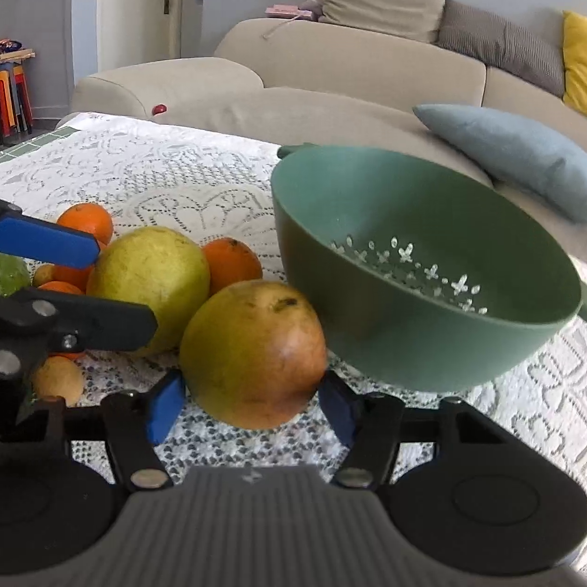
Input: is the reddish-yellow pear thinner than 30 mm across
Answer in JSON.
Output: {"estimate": false}
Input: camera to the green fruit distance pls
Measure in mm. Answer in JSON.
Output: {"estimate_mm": 178}
